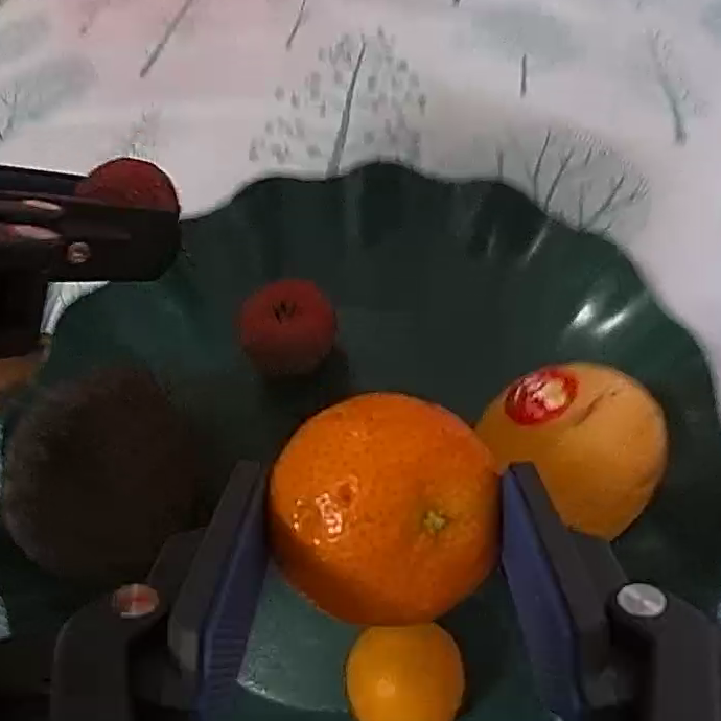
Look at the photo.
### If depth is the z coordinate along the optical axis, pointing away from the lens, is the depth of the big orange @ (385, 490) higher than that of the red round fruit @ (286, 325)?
no

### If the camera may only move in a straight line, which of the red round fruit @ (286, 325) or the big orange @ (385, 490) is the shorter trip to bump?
the big orange

